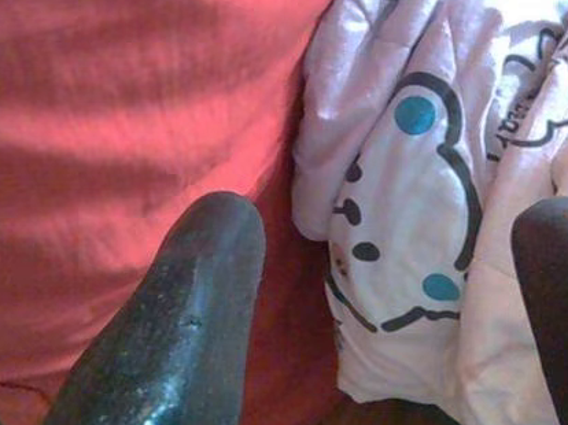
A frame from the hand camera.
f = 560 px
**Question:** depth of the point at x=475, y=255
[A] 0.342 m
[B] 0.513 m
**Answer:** [A]

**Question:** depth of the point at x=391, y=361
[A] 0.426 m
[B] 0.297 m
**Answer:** [A]

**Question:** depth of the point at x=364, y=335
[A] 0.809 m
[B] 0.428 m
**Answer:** [B]

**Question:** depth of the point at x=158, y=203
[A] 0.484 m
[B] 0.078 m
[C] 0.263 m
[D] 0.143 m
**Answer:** [C]

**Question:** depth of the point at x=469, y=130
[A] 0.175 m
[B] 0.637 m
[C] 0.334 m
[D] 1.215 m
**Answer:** [C]

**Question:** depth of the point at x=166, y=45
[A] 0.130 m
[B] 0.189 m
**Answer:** [B]

